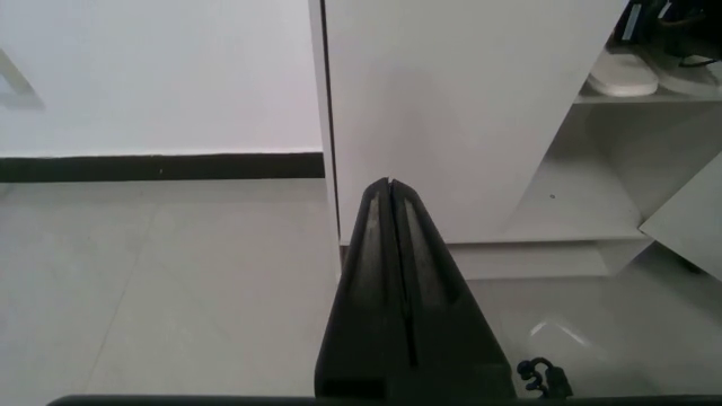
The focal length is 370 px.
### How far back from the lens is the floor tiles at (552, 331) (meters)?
0.538 meters

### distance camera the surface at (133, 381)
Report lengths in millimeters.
492 millimeters

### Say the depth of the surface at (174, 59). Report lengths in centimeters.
52.6 centimeters

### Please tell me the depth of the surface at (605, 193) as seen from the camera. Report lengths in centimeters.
52.0 centimeters

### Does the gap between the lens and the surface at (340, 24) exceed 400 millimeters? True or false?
false

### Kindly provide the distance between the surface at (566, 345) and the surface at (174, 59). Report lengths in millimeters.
699 millimeters

